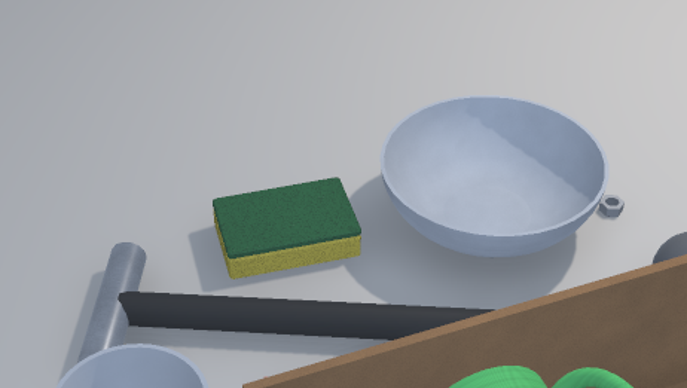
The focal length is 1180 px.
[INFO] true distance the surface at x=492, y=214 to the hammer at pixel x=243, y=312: 8.8 inches
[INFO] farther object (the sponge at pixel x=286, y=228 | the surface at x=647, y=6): The surface at x=647, y=6
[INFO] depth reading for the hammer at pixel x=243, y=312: 31.8 inches
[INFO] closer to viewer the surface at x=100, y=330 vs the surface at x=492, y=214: The surface at x=100, y=330
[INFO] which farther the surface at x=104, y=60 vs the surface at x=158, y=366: The surface at x=104, y=60
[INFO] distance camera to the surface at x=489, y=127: 37.6 inches
